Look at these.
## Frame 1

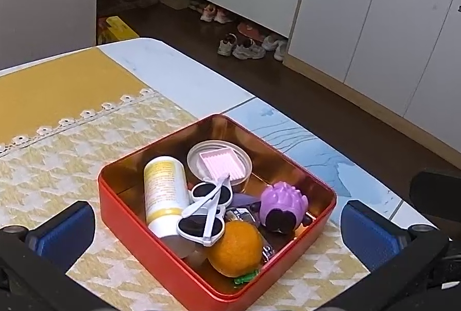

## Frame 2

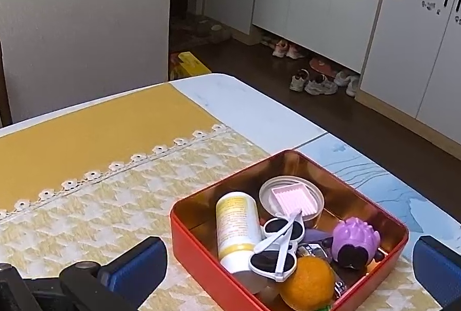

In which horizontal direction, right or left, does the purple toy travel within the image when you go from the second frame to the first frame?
left
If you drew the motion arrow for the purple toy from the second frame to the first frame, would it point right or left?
left
